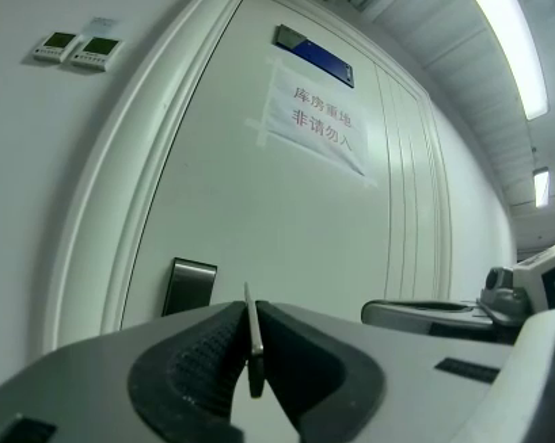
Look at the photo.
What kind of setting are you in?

I'm indoors, facing a large pale door in a room or corridor with white walls and ceiling lights.

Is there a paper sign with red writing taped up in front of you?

Yes, a white paper with red Chinese characters is taped up there.

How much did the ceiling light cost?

I can't tell from the photo.

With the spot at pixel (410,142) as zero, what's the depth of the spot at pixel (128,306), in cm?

-44.3

